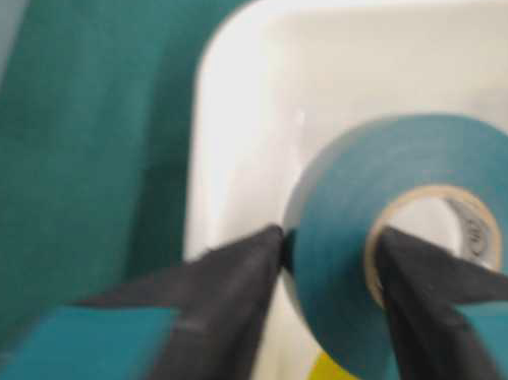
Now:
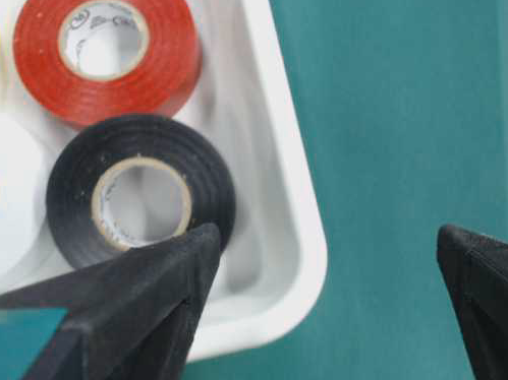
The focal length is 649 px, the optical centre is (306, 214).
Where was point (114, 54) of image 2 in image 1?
out of view
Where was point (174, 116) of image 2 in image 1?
out of view
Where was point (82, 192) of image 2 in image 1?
out of view
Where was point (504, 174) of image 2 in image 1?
out of view
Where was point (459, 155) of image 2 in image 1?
out of view
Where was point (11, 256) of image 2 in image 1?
out of view
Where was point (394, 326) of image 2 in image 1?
out of view
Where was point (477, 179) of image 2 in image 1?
out of view
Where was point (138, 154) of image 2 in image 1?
out of view
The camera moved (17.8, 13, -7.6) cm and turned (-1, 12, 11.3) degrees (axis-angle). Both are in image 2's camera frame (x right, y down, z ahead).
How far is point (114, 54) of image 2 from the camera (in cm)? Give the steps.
Match in image 1: out of view, so can't triangulate
Depth ≈ 28.1 cm
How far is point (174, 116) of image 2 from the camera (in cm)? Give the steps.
Match in image 1: out of view, so can't triangulate
Depth ≈ 27.7 cm
